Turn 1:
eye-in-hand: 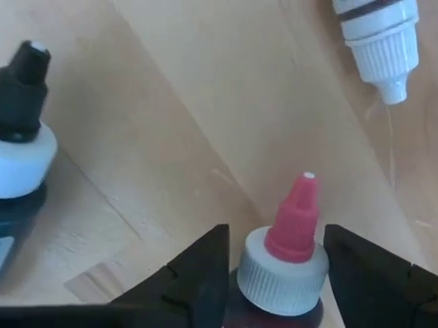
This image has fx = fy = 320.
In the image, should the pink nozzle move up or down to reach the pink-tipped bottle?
Down.
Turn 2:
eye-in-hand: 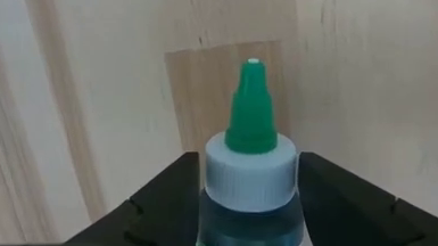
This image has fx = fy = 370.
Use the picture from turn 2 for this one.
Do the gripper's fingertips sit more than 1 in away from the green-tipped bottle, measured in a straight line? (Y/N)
N.
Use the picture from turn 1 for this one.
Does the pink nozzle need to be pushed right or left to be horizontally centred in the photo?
Left.
